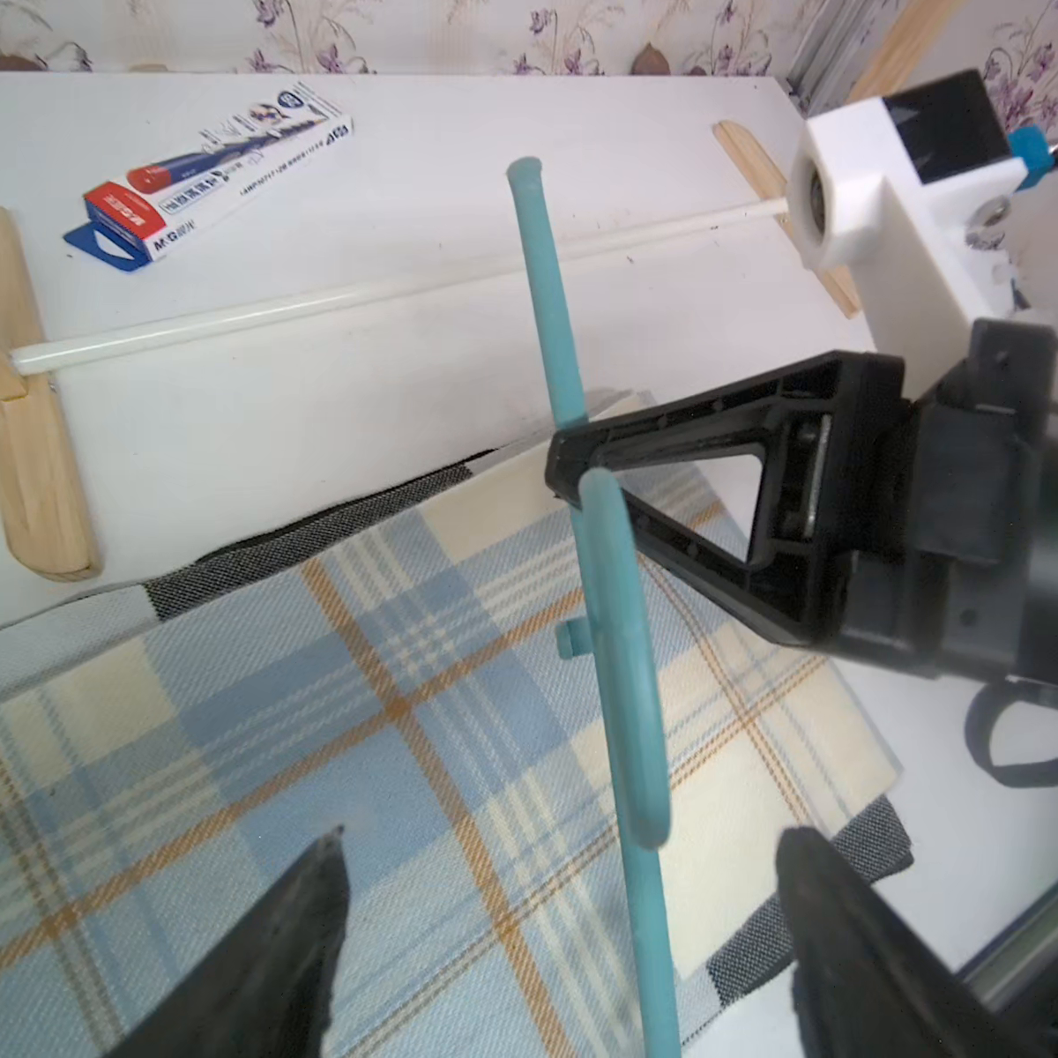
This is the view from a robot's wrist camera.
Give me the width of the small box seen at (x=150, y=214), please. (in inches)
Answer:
That'd be about 2.0 in.
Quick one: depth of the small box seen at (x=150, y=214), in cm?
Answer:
Somewhere near 36.3 cm.
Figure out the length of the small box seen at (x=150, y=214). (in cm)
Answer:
About 19.8 cm.
